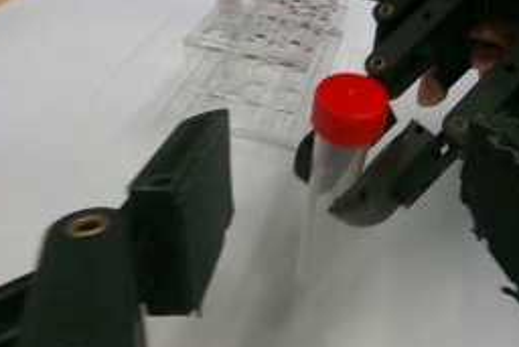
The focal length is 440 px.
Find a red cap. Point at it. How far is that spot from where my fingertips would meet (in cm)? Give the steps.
Where the fingertips would meet: at (348, 154), depth ≈ 11.2 cm
Red cap: at (351, 96), depth ≈ 12.4 cm
Forward = object depth − fingertip depth = 12.4 − 11.2 = 1.2 cm
Right of the fingertips ≈ 0.2 cm
Down from the fingertips ≈ -1.5 cm
Distance = √(forward² + right² + down²) = √(1.2² + 0.2² + (-1.5)²) = 1.9 cm
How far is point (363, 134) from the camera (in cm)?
12.1
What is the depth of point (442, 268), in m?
0.25
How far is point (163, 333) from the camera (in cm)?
21.2
